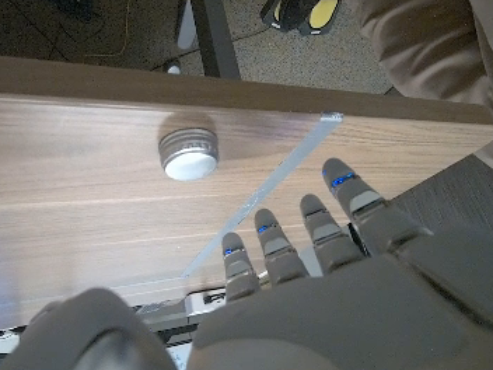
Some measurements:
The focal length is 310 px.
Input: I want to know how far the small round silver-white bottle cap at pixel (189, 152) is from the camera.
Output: 19.0 centimetres
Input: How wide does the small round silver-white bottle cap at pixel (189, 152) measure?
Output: 3.6 centimetres
